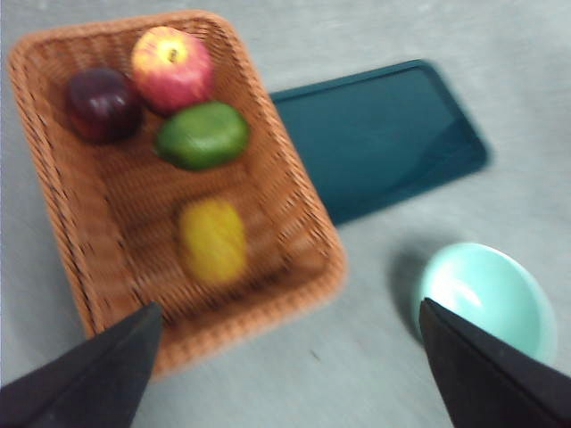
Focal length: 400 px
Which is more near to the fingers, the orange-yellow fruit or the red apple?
orange-yellow fruit

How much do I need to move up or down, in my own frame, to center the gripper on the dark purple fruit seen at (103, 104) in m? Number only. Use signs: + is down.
-0.04

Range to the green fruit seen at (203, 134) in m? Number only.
0.34

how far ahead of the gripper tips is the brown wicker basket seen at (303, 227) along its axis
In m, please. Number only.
0.22

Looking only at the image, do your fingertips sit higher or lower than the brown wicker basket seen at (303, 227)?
Lower.

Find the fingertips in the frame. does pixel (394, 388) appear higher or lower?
Lower.

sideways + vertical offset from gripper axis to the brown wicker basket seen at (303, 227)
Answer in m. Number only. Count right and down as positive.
[0.01, 0.06]

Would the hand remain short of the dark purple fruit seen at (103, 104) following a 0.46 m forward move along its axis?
No.

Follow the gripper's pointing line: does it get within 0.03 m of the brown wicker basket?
No.

